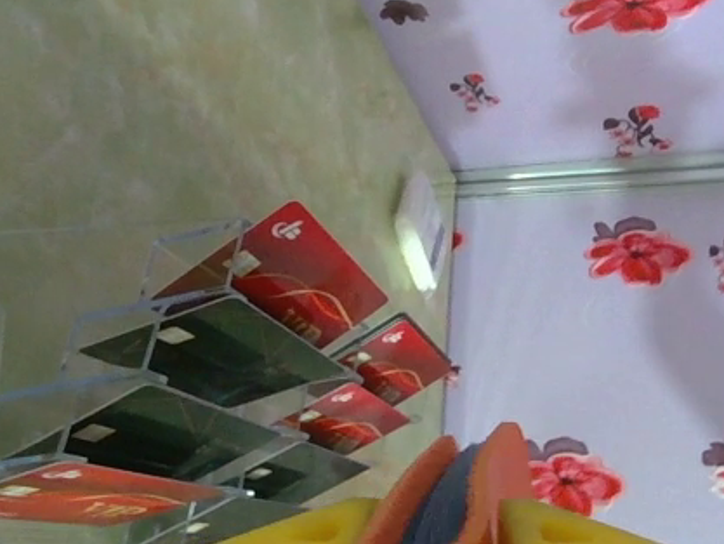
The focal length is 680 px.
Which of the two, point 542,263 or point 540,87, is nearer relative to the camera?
point 540,87

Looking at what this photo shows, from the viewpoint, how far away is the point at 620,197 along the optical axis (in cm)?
81.8

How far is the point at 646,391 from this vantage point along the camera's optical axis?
0.739m

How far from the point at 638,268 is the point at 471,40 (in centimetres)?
34.7

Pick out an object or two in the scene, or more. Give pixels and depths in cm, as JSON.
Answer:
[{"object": "card holder", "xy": [162, 430], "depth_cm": 23.6}]

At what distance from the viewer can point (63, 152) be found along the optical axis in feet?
0.902

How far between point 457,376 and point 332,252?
61.5cm

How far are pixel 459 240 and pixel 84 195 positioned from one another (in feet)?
2.100

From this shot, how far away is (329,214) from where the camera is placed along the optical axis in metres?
0.499

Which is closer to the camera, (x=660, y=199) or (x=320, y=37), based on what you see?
(x=320, y=37)

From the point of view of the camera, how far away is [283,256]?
8.87 inches

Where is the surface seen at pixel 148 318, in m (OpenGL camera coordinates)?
(-0.062, -0.014, -0.208)

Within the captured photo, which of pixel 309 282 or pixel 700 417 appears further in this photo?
pixel 700 417

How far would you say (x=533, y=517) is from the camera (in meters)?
0.078

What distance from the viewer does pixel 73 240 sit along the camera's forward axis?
27.8 cm

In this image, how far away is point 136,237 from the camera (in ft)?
1.021

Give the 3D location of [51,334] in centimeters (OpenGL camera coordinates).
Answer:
(-11.6, -2.3, -26.7)

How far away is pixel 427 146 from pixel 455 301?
0.215m
